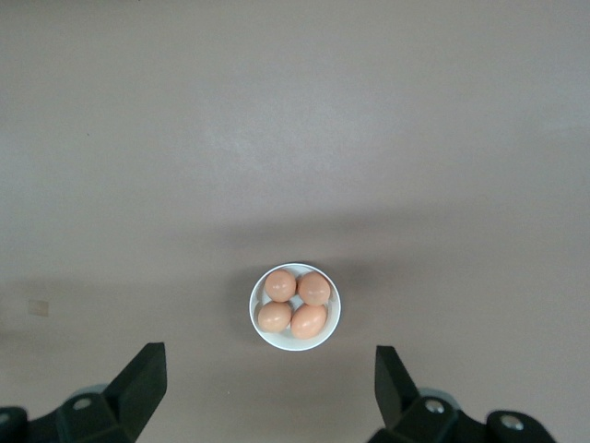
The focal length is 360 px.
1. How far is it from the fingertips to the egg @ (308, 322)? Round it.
31 centimeters, roughly.
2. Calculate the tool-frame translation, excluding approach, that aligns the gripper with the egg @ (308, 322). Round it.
To center the egg @ (308, 322) on the tool axis, the gripper moves 3 centimeters right and 10 centimeters down.
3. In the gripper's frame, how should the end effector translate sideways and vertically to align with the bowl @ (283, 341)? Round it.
Shift 1 centimeter to the left and 14 centimeters down.
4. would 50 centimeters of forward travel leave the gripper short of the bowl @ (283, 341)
Nope.
